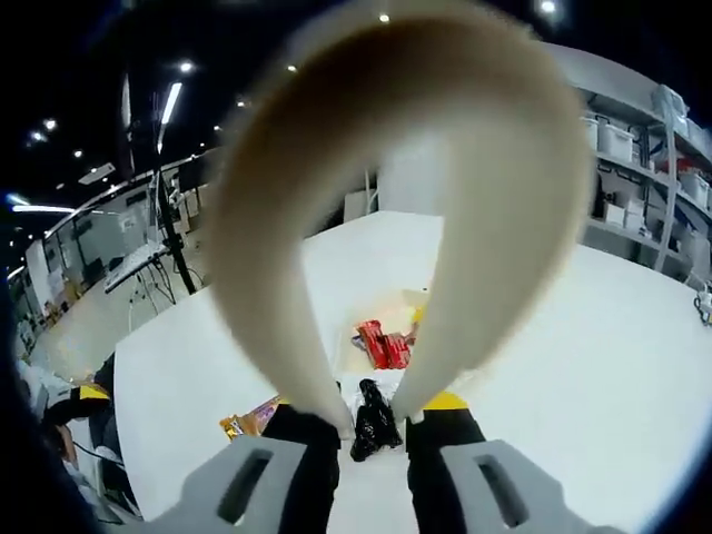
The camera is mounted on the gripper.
How far is the surface at (x=316, y=261) from where the picture was taken (centimetres)? Answer: 63.3
What's the camera depth reading for the surface at (x=219, y=346) (centimetres)? Answer: 34.3
Depth estimate for the surface at (x=389, y=237), please. In centimetres, please. Answer: 77.0
Need the closer of the surface at (x=503, y=363) and the surface at (x=362, y=188) to the camera. Answer: surface at (x=503, y=363)
Distance between the surface at (x=362, y=188) and the surface at (x=374, y=180) please
In centimetres, please. Answer: 19.4
I want the one farther from the camera, the surface at (x=374, y=180) or the surface at (x=505, y=357). Answer: surface at (x=374, y=180)
